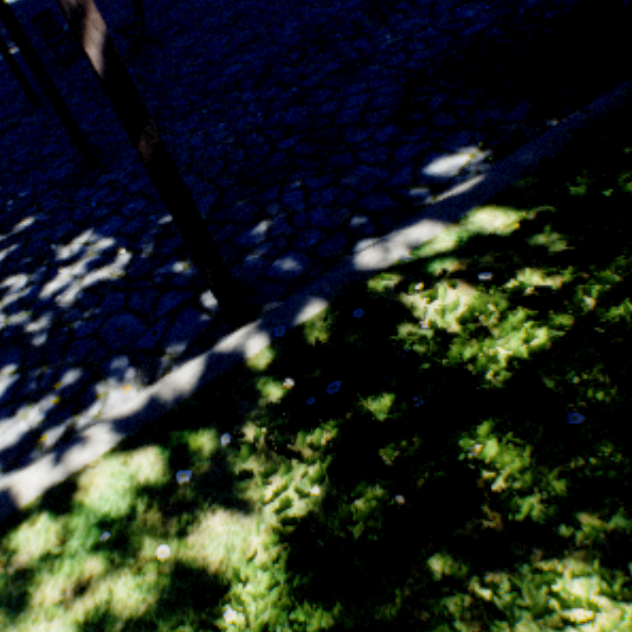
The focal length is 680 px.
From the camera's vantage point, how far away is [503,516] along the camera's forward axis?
10.6ft

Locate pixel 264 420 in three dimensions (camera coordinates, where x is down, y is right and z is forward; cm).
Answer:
(62, -33, 414)

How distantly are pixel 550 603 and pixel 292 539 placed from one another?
1.21 meters

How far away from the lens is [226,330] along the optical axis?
16.5 ft

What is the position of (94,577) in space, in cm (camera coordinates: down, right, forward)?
(145, -125, 373)

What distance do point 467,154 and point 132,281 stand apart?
3.10m

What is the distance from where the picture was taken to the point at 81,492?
425 cm

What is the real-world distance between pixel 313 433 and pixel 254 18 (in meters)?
9.61

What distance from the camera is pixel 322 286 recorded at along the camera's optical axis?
4.96 metres

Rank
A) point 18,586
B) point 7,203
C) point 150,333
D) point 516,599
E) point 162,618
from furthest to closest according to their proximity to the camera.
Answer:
point 7,203 > point 150,333 > point 18,586 > point 162,618 > point 516,599

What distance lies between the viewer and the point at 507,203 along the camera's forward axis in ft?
16.8

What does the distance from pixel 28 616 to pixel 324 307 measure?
2.67m

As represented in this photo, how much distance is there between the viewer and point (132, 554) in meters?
3.77

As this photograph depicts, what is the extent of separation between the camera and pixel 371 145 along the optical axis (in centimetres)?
650

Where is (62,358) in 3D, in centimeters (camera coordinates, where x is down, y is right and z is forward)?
(35, -213, 548)

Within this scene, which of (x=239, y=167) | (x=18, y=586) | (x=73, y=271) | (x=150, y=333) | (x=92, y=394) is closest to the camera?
(x=18, y=586)

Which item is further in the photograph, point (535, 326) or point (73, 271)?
point (73, 271)

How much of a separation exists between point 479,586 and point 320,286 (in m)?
2.43

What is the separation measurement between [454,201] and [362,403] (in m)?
1.94

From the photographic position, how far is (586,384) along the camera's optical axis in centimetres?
370

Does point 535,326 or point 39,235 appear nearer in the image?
point 535,326

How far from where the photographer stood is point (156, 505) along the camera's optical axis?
157 inches

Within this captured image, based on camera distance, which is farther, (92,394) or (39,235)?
(39,235)
